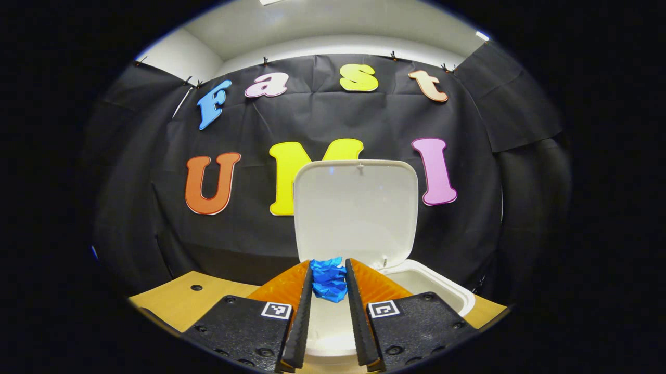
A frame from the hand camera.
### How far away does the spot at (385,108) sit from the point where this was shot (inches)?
24.0in.

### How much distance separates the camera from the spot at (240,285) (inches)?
18.7in.

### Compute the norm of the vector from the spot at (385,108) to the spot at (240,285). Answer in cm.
101.8cm.

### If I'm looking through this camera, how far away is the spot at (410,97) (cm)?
60.3cm.

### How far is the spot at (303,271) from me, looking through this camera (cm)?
11.5cm.

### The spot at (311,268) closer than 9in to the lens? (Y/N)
Y.

